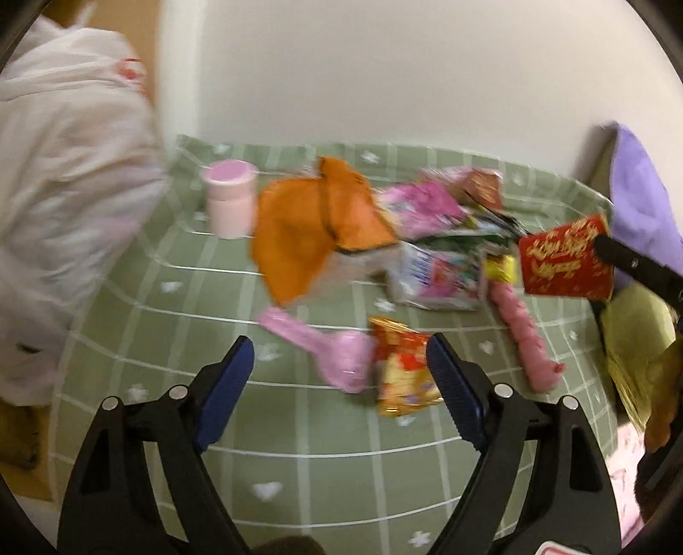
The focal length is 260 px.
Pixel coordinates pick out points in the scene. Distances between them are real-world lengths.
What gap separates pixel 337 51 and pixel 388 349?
28.9 centimetres

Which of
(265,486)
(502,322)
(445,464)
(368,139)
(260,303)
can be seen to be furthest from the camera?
(368,139)

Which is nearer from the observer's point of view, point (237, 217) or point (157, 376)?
point (157, 376)

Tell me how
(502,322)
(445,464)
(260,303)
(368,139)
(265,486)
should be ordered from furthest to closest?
(368,139), (502,322), (260,303), (445,464), (265,486)

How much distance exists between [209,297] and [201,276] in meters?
0.03

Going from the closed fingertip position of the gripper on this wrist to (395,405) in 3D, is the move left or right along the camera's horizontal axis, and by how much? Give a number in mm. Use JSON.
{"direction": "right", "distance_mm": 36}

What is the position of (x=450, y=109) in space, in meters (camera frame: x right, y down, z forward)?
(0.133, -0.195, 0.245)

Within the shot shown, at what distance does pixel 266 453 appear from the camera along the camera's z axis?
128 millimetres

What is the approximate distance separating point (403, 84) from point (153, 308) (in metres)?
0.33

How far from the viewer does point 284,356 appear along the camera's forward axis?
0.18 meters

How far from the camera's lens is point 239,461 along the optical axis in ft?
0.40

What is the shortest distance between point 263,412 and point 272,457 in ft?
0.10

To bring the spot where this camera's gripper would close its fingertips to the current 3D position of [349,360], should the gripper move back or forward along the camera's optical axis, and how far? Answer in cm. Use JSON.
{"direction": "forward", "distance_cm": 5.3}

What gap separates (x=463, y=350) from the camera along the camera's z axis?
20.7 centimetres

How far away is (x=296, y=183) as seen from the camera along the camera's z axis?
230mm

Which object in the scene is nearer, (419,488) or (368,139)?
(419,488)

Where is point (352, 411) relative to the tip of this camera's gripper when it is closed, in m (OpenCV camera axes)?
(0.010, 0.058, 0.028)

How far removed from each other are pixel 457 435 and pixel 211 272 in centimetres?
24.3

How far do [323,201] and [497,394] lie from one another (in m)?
0.17

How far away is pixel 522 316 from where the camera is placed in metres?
0.22

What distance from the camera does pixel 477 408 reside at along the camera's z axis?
2.44 inches

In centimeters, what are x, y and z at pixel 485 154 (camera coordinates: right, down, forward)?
(18.9, -15.2, 27.2)

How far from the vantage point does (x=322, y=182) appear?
22.0cm

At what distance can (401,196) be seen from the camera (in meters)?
0.24

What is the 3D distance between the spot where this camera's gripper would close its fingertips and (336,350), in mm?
61

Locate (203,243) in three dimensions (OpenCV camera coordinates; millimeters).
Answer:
(-131, -30, 231)

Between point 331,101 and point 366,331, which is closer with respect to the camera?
point 366,331
